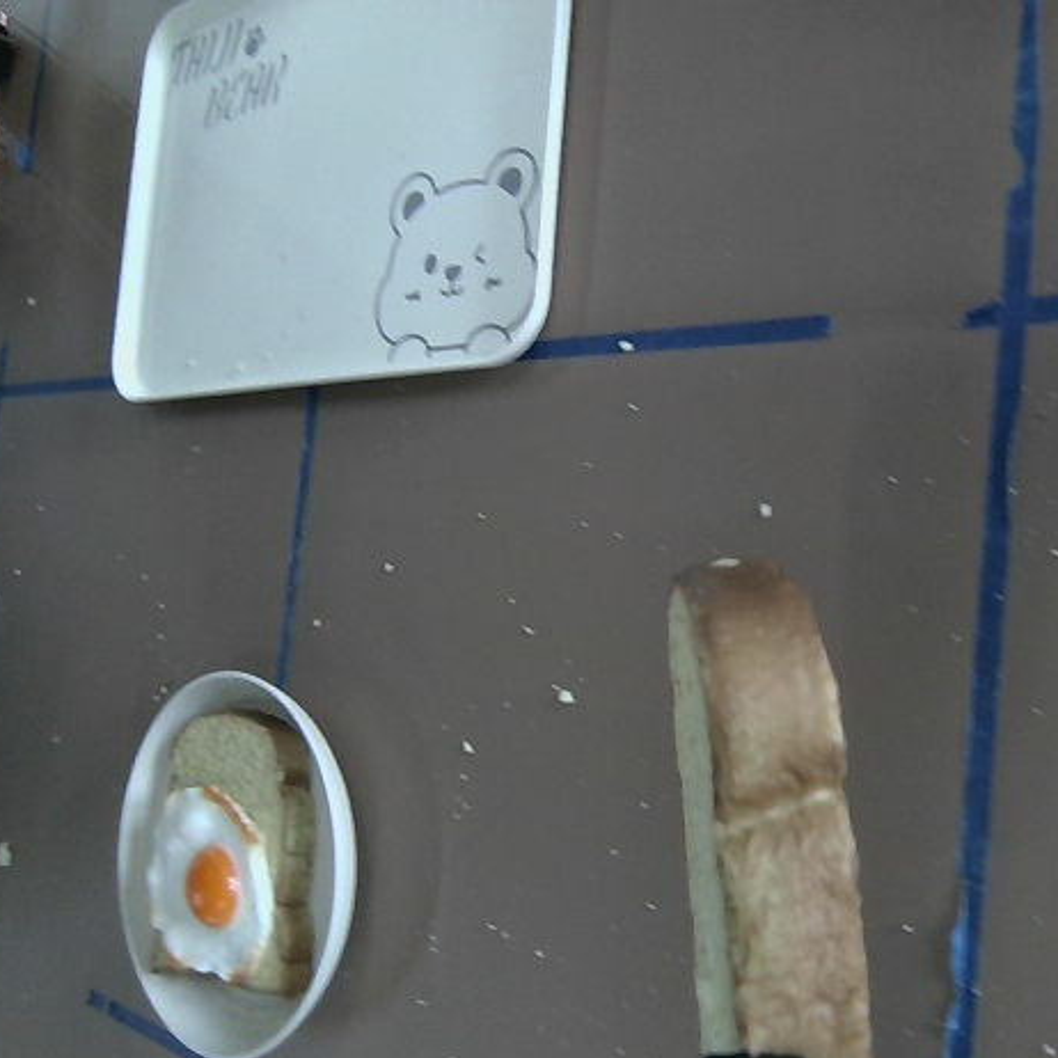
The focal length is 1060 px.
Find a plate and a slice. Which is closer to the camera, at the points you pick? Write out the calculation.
Plate: at (220, 1020), depth: about 55.5 cm
Slice: at (756, 704), depth: about 13.3 cm
Comparison: 13.3 < 55.5
Answer: slice
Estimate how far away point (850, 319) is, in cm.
41.4
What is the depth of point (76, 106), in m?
0.80
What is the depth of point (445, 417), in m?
0.54
